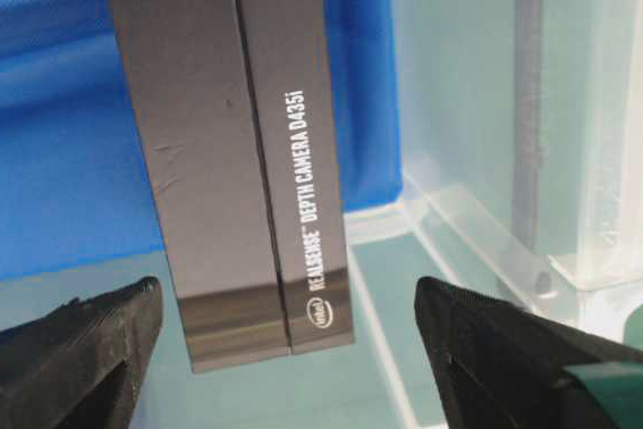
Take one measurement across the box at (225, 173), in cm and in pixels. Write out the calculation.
Actual span ≈ 5.2 cm
Opposite edges: (150, 187), (336, 153)
Apparent span = sqrt((336 - 150)^2 + (187 - 153)^2) = 189 px
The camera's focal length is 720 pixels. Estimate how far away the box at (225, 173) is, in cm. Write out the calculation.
Distance from the camera = focal length * actual span / apparent span = 720 * 5.2 / 189 = 19.8 cm
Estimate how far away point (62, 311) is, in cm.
13.6
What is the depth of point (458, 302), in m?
0.14
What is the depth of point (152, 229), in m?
0.30
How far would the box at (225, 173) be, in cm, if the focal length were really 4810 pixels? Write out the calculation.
Distance from the camera = focal length * actual span / apparent span = 4810 * 5.2 / 189 = 132.3 cm
